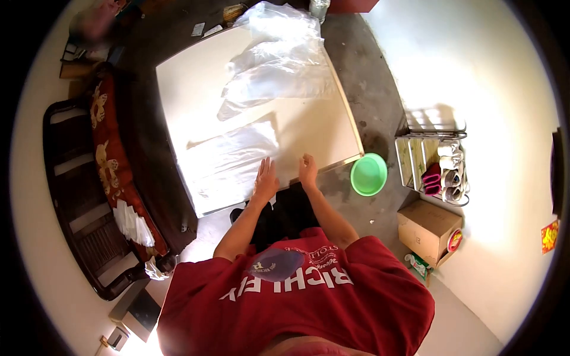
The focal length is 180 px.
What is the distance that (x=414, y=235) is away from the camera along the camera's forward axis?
45.83 inches

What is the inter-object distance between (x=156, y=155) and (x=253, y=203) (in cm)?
109.6

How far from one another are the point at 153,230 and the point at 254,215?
0.95 m

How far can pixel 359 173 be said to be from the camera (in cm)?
125.6

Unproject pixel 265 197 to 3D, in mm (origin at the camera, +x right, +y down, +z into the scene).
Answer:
(-64, 73, 577)

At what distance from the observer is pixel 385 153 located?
52.65 inches

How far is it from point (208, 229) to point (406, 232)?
1.69 metres

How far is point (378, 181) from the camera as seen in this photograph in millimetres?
1292

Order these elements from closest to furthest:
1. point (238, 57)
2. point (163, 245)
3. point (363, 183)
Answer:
1. point (238, 57)
2. point (163, 245)
3. point (363, 183)

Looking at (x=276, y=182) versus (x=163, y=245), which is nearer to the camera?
(x=276, y=182)

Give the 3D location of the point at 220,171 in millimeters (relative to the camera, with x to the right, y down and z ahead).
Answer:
(-277, -13, 734)

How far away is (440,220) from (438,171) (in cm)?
71.1

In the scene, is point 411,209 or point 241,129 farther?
point 411,209

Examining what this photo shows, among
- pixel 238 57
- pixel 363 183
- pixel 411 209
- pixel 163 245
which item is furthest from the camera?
pixel 411 209

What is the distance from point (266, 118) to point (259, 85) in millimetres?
147

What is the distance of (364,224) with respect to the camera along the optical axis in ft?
4.72

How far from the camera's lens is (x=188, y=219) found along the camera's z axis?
52.13 inches

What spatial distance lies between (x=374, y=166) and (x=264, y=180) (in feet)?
3.23

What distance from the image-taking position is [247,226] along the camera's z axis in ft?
1.58

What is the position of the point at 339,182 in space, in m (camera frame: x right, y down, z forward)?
(0.422, 0.060, 1.374)

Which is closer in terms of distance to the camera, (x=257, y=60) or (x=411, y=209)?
(x=257, y=60)

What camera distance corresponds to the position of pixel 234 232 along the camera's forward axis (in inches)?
17.70

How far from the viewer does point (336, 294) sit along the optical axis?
221 millimetres
